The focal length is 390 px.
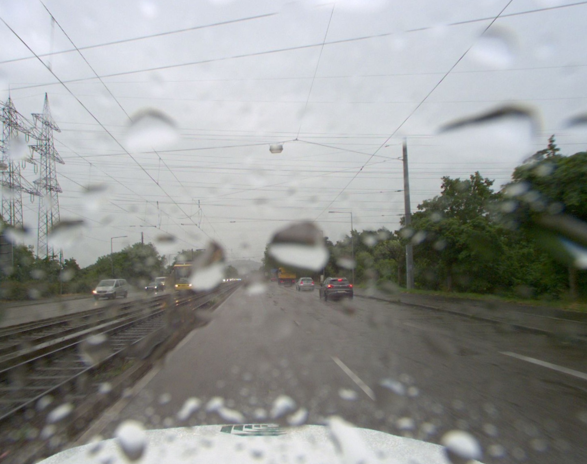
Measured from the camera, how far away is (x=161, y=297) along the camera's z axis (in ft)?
109

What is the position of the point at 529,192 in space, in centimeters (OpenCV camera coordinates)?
(770, -119, 1437)

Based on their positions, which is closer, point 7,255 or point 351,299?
point 351,299

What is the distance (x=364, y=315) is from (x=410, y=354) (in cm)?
764

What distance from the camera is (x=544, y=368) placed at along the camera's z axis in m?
6.49

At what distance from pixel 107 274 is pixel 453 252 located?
51.1 metres

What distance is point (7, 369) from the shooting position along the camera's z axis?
22.4ft

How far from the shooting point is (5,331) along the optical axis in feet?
37.8

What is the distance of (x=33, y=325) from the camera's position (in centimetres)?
1317

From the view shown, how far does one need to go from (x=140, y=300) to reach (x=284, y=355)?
901 inches

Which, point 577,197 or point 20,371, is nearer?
point 20,371

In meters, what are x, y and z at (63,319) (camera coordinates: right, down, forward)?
(-9.91, 3.69, 15.57)

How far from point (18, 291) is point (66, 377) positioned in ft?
115

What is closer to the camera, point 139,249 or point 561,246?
point 561,246

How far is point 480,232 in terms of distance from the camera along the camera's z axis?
2256 centimetres

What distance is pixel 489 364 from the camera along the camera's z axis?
6.69 metres

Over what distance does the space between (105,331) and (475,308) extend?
13.3m

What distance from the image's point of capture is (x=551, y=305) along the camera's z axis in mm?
15258

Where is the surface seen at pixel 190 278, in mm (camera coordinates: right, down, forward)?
(-10839, 4790, 39428)

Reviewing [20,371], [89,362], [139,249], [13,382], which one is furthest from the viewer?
[139,249]

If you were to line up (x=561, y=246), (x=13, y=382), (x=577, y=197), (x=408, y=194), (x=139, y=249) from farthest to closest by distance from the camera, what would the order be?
(x=139, y=249) > (x=408, y=194) > (x=561, y=246) > (x=577, y=197) > (x=13, y=382)

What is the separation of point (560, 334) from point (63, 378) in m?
10.5

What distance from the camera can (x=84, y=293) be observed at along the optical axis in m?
47.2
